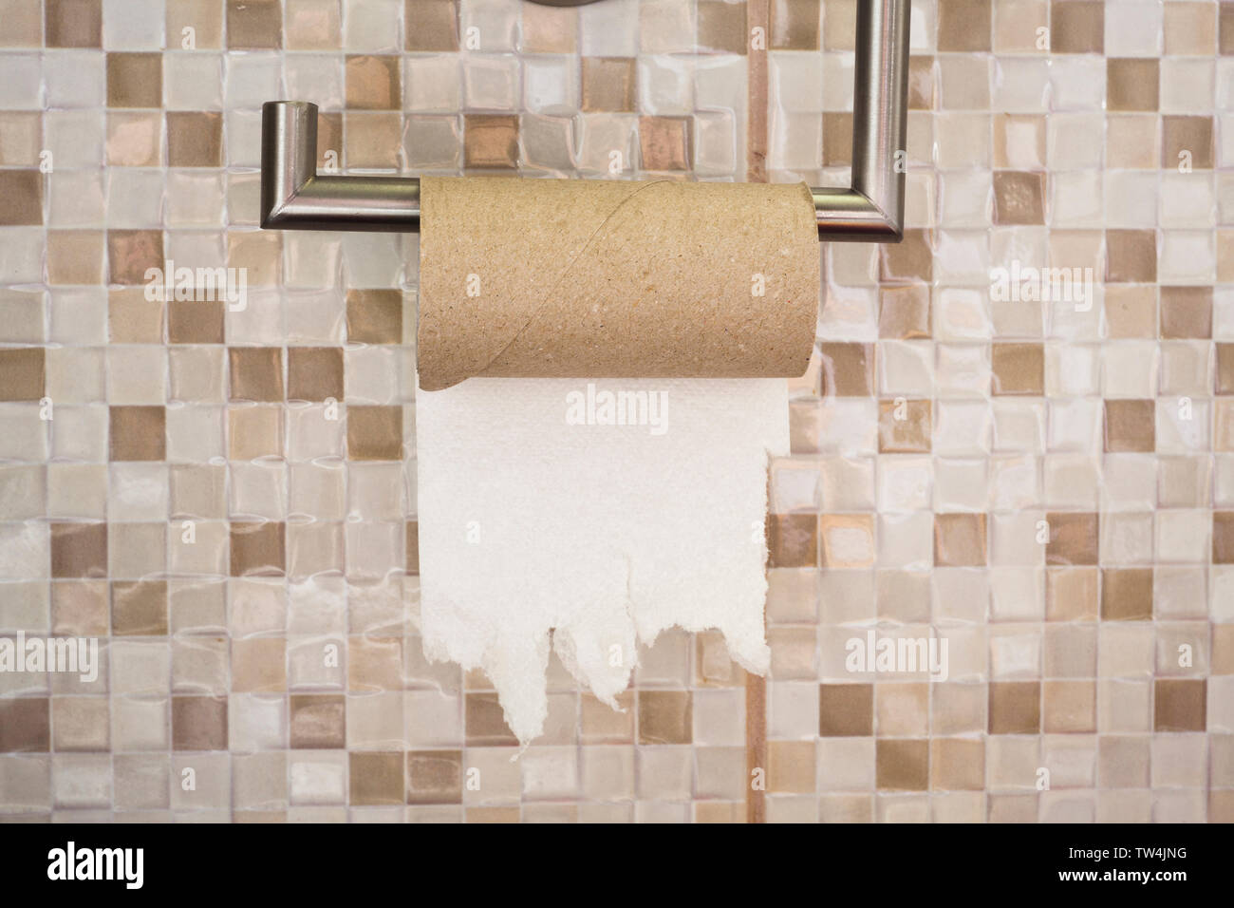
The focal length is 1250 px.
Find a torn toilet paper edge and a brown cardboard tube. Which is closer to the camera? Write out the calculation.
Torn toilet paper edge: at (590, 526), depth ~ 34.3 cm
Brown cardboard tube: at (613, 280), depth ~ 29.6 cm
Compare the depths: 29.6 < 34.3
Closer to the camera: brown cardboard tube
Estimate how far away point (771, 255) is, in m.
0.298
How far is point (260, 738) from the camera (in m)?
0.349
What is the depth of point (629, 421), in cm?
34.1
